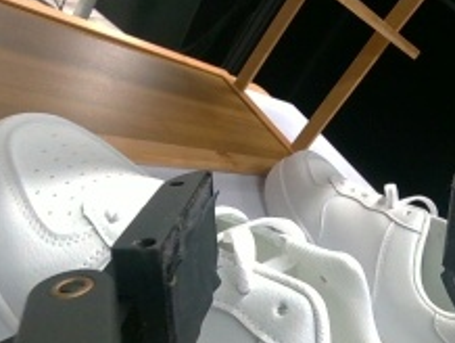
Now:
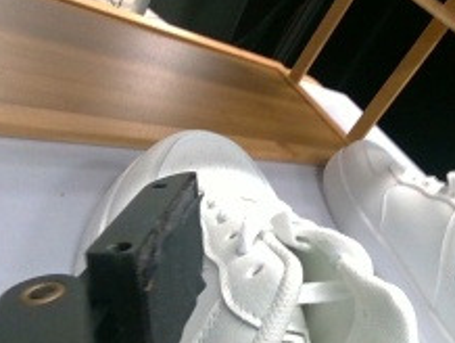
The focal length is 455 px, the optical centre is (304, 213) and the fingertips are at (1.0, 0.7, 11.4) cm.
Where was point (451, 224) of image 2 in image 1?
[387, 236]
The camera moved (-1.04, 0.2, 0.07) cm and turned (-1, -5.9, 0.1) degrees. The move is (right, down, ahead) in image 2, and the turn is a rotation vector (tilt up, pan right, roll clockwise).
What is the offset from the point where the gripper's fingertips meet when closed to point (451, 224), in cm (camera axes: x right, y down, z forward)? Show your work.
Same point in image 1: (387, 236)
Lens distortion: small
Corrected for the turn = (387, 236) rotated by (1, 5.9, -0.1) degrees = (436, 228)
Disparity in x = 436 − 451 = -15 px
Pixels from centre = 436 − 304 = 132 px
Depth = (focal length × move right − pixels from centre × move ahead) / disparity = (455 × (-1.04) − 132 × 0.07) / (-15) = (-473.2 − 9.24) / (-15) = -482.44 / (-15) = 32.2 cm
Right of the camera = (x − centre x) × depth / focal length = (451 − 304) × 32.2 / 455 = 10.4 cm
Down from the camera = (y − centre y) × depth / focal length = (224 − 213) × 32.2 / 455 = 0.8 cm
Offset = (right, down, depth) − fingertips = (10.4, 0.8, 32.2) − (1.0, 0.7, 11.4) = (9.4, 0.1, 20.8) cm
Would the fingertips close on that exact spot? no
